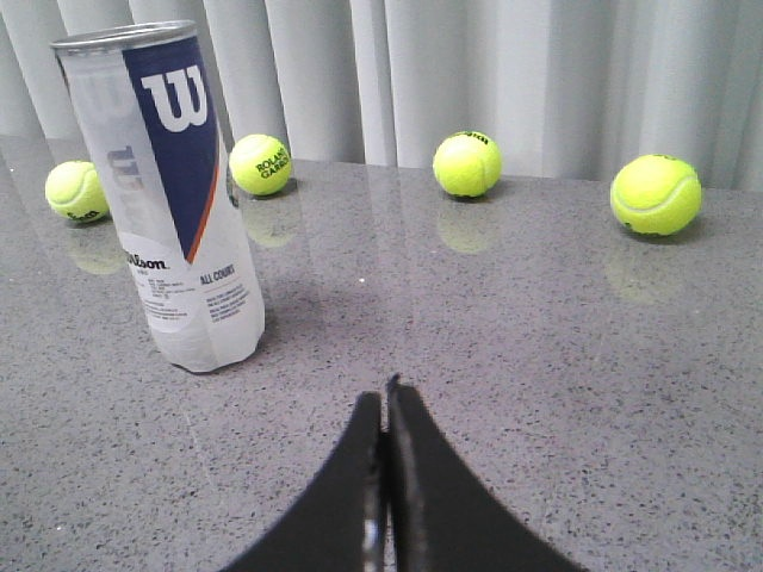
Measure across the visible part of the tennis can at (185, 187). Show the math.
True size ≈ 6.6 cm
Endpoints: (111, 213), (227, 173)
Size in pixels = √((227 − 111)² + (213 − 173)²) = 123 px
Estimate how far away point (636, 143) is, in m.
0.604
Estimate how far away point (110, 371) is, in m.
0.398
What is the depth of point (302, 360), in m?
0.389
